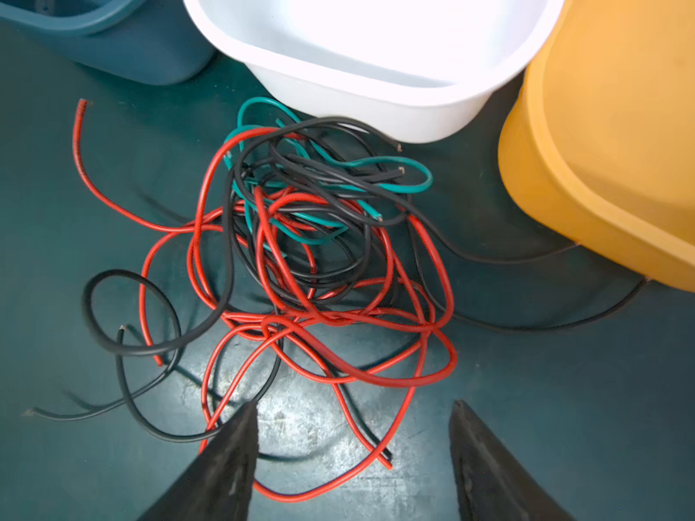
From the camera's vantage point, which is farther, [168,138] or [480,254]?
[168,138]

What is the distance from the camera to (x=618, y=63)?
6.36 inches

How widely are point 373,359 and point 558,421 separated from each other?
4.10 inches

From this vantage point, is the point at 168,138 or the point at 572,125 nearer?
the point at 572,125

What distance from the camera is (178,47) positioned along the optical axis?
164mm

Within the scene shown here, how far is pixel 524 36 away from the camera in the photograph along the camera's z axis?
4.41 inches

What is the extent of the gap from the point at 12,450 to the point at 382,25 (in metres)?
0.348

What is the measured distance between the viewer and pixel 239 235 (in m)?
0.178

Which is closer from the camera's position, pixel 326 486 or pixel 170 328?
pixel 326 486

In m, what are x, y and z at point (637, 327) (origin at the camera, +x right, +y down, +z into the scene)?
(0.159, 0.034, 0.158)

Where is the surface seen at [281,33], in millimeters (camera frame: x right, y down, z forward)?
(-43, -138, 186)

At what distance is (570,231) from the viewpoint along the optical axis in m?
0.146

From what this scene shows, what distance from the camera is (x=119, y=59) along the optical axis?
16.1 cm

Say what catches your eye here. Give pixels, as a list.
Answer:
- cables [283, 322]

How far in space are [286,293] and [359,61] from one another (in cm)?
14.2

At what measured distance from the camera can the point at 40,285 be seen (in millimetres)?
203

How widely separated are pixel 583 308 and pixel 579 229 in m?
0.052

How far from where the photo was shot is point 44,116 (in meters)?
0.210
